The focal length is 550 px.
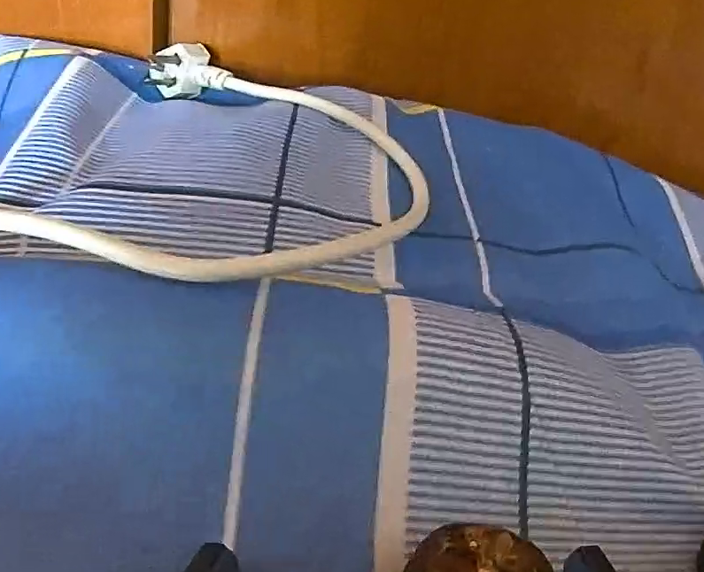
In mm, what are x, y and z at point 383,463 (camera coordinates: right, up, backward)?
(8, -45, -134)

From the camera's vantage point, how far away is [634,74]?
280mm

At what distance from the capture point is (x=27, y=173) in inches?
7.84

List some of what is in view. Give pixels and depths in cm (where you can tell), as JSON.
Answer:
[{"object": "cloth", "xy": [94, 409], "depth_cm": 12.8}, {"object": "white power cord", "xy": [192, 269]}]

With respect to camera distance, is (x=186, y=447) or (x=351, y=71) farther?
(x=351, y=71)

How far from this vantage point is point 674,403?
160 millimetres

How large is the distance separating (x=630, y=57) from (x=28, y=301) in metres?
0.319

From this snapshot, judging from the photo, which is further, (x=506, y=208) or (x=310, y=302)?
(x=506, y=208)

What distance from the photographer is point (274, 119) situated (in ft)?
0.788

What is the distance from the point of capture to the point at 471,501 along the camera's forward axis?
131 millimetres

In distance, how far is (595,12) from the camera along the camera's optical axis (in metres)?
0.259

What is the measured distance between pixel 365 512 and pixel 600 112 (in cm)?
28.3

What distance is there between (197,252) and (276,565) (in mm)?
102

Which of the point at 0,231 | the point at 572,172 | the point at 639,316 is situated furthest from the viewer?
the point at 572,172

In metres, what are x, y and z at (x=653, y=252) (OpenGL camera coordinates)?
(0.143, 0.022, -0.233)

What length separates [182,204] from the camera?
7.52 inches

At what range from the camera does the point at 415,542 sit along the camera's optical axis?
122 mm

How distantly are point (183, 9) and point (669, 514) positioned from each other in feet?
1.062
